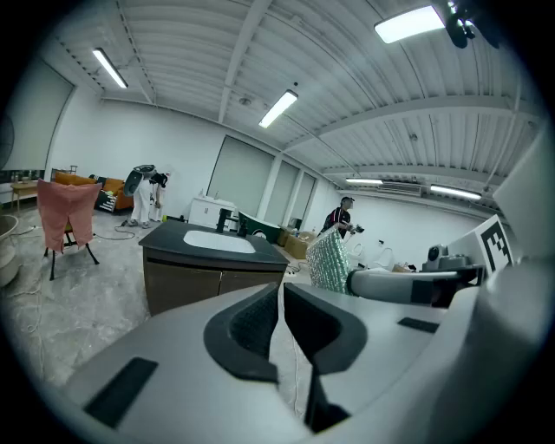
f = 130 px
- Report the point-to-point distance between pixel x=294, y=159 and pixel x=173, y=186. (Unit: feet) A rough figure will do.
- That's roughly 12 ft.
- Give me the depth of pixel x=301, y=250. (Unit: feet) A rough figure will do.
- Maybe 10 ft.
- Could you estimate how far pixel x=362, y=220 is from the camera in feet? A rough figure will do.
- It's 14 ft away.
